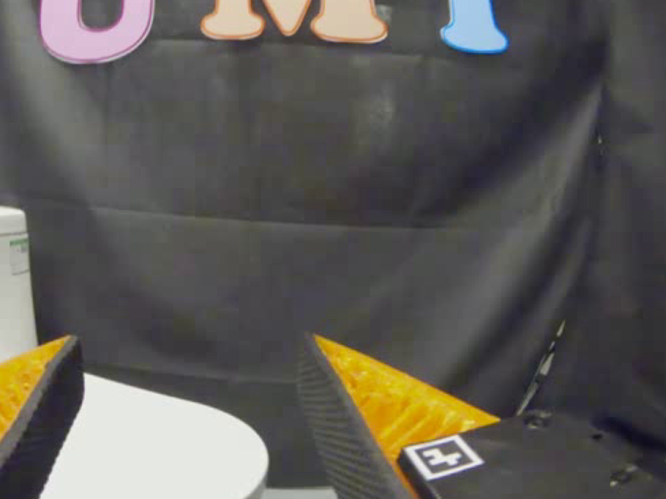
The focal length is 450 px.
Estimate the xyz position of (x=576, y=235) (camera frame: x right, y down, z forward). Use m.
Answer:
(0.635, -0.008, 1.032)

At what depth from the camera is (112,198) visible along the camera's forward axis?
2.681 ft

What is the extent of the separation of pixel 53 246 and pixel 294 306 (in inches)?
20.89

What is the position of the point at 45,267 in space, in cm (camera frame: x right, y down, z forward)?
(-60.0, 6.8, 81.4)

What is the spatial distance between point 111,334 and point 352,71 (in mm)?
815

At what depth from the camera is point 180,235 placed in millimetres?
858

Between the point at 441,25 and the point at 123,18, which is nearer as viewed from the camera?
the point at 123,18

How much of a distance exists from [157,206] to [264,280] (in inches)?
10.91

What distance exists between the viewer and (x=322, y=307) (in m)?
0.946

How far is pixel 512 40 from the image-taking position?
2.840ft

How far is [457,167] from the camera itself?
93.4 centimetres

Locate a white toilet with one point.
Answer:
(141, 461)

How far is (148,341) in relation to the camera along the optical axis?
0.887 metres

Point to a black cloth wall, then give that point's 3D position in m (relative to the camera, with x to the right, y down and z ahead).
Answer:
(277, 183), at (-0.108, -0.150, 0.873)

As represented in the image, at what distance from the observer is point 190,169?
835 millimetres

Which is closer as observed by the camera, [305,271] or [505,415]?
[305,271]

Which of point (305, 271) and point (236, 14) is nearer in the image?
point (236, 14)

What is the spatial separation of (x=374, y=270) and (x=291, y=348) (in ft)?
0.843

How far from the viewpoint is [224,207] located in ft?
2.838
